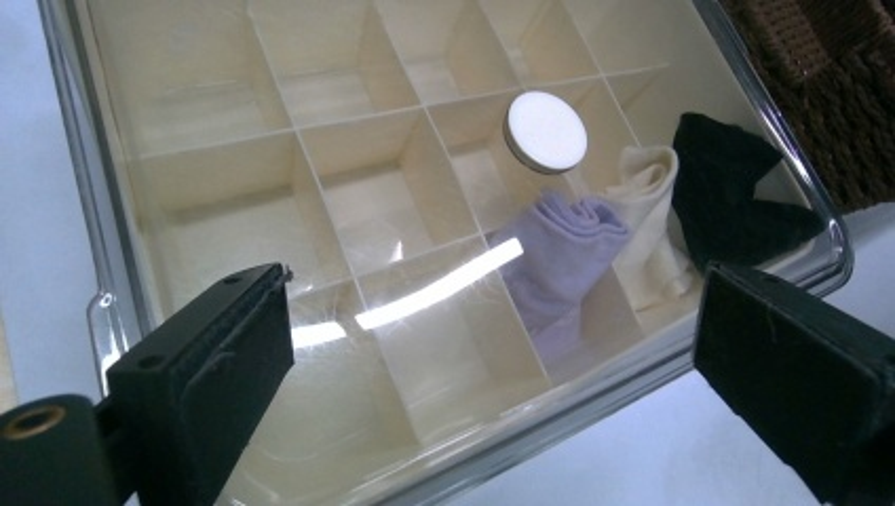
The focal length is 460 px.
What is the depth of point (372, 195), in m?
0.234
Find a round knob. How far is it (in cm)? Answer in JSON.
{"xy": [545, 131], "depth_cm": 18.0}
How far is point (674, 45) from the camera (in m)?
0.270
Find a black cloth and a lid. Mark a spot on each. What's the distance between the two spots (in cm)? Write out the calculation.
Black cloth: at (737, 195), depth: about 22.6 cm
Lid: at (423, 190), depth: about 22.8 cm
Difference across the image: about 15.6 cm
Depth difference = 22.8 - 22.6 = 0.2 cm
Distance = sqrt(difference across the image^2 + depth difference^2) = sqrt(15.6^2 + 0.2^2) = 15.6 cm
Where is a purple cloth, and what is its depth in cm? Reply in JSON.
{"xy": [560, 254], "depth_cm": 18.0}
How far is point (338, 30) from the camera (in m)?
0.227
